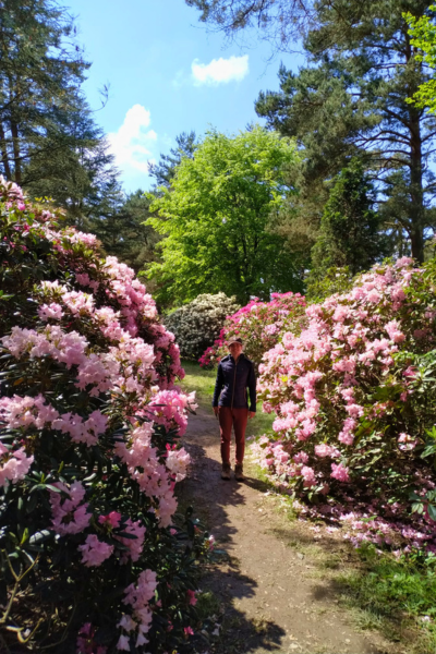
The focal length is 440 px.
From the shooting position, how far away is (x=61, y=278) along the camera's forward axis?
2.91 meters

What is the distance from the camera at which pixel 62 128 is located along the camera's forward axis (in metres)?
12.9

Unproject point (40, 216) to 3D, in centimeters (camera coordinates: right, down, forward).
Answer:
(-129, -80, 318)

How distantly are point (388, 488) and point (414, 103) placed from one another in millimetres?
12928

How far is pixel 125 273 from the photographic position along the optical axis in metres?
3.75

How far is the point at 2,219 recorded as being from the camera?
2.50 meters

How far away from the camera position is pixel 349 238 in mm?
13195

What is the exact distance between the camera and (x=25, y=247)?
2551 millimetres

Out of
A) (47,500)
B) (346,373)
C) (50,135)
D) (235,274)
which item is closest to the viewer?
(47,500)

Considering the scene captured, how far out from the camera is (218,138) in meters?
20.8

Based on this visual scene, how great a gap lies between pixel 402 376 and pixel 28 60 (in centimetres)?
1079

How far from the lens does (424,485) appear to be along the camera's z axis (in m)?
3.68

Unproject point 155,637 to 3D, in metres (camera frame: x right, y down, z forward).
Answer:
(-0.27, 1.32, 1.87)

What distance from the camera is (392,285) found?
4160mm

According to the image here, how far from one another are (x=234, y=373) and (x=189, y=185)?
1686 centimetres

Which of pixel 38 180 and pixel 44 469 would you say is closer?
pixel 44 469

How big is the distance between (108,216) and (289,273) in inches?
626

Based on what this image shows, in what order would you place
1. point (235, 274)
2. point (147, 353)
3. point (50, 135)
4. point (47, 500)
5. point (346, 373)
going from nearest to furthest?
point (47, 500) < point (147, 353) < point (346, 373) < point (50, 135) < point (235, 274)

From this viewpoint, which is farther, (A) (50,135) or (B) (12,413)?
(A) (50,135)

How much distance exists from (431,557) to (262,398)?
7.98 feet

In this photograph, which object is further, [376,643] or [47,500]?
[376,643]

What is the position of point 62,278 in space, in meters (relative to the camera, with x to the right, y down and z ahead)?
(-1.04, -0.32, 2.93)

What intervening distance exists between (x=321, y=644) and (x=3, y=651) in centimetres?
168
